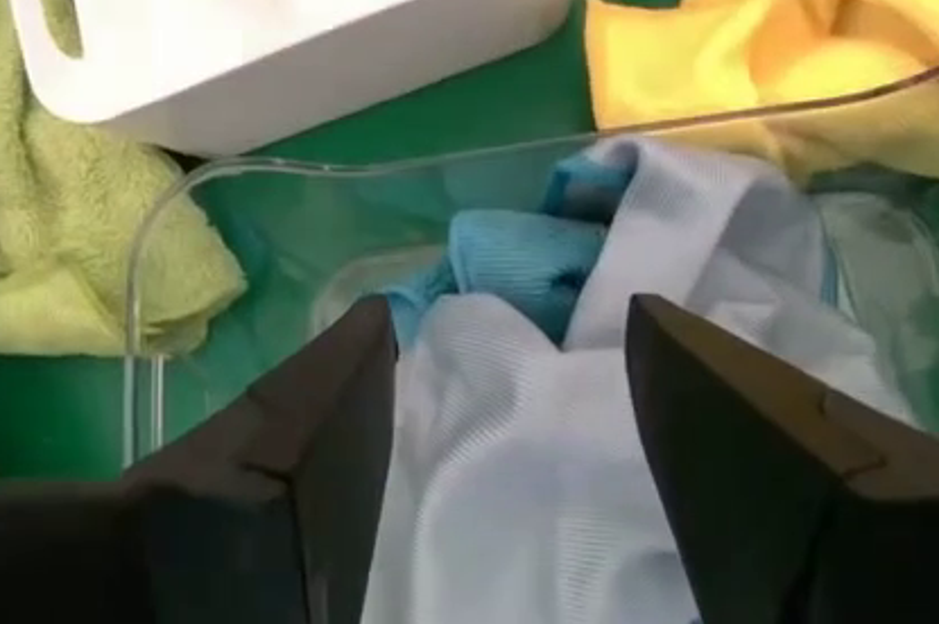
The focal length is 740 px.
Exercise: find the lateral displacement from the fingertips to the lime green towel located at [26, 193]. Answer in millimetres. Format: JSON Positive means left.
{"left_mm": 177}

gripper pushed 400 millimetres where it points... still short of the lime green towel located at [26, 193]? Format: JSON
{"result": false}

